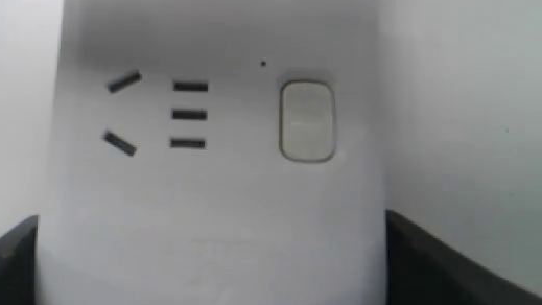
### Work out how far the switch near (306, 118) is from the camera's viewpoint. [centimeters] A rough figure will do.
10

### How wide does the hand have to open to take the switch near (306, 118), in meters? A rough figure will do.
0.01

